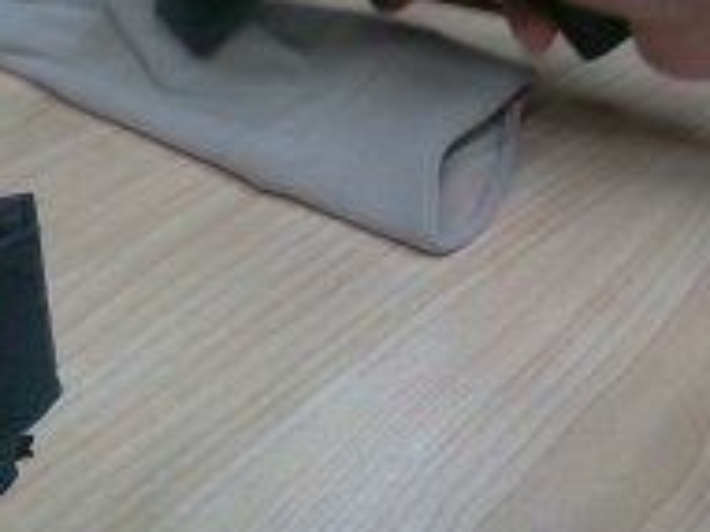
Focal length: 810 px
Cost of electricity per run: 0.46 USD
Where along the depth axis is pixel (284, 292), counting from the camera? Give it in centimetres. 20.2 cm
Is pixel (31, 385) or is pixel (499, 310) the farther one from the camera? Pixel (499, 310)
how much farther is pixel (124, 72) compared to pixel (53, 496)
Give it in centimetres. 12.5 cm
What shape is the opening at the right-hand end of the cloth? It is a narrow, rounded loop.
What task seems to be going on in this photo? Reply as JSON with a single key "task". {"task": "handling or folding a piece of fabric on a table"}
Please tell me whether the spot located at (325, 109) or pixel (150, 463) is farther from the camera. The spot located at (325, 109)
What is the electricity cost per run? The electricity cost per run is 0.46 USD.
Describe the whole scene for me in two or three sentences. A piece of plain grey-beige cloth lies folded on a light surface with a wood-grain pattern. Dark gripper-like parts show at the left edge and near the top, and some fingers can be seen at the top right. The picture is a little blurry.
